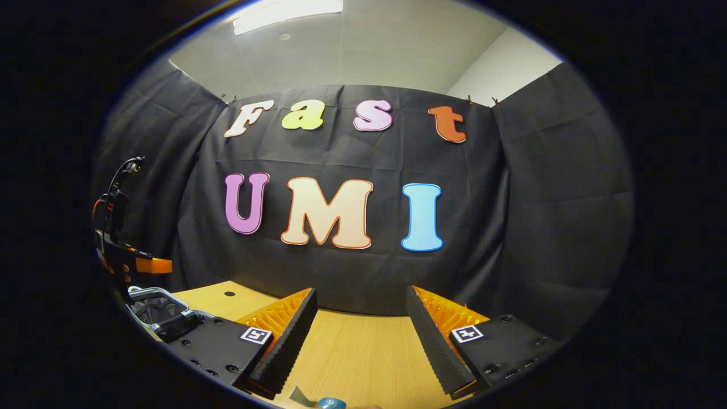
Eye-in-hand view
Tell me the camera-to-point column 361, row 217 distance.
73.9 centimetres
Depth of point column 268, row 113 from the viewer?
84.4 centimetres
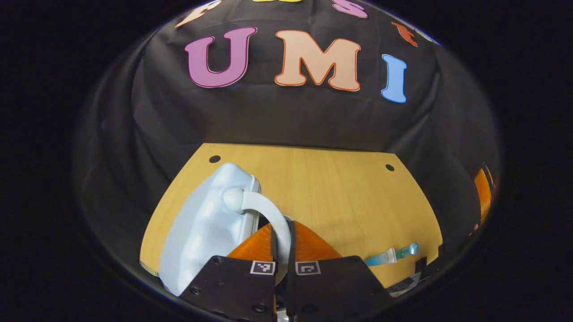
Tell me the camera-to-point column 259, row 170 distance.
54.2 centimetres
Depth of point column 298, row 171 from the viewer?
54.4 centimetres
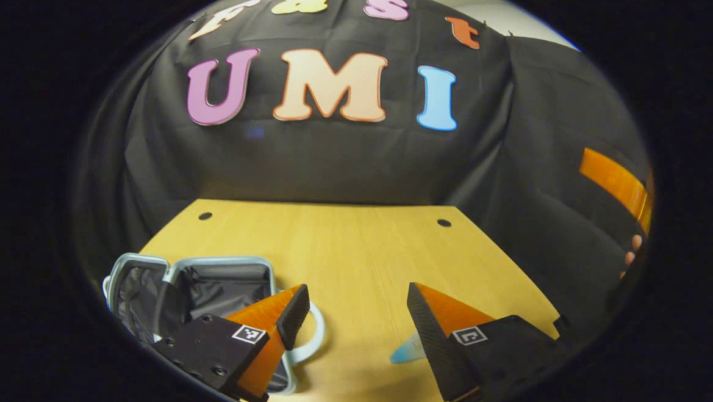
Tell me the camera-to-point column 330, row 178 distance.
65.9 centimetres
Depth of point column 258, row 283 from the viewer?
32.0 centimetres
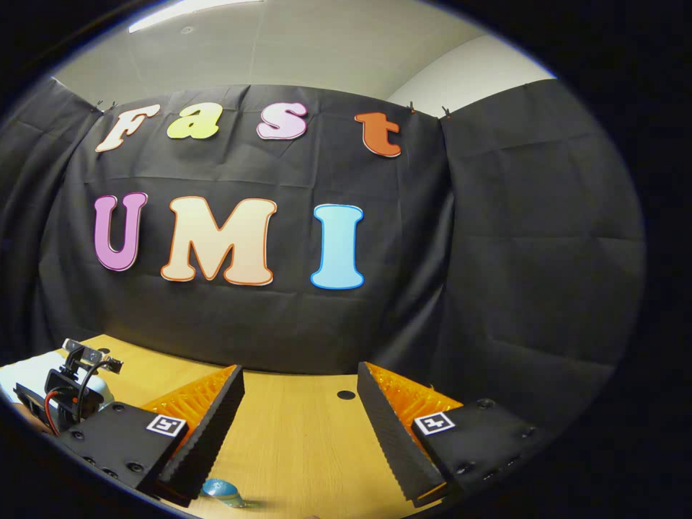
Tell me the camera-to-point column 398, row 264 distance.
81.6 centimetres
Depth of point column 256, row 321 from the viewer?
67.9 centimetres
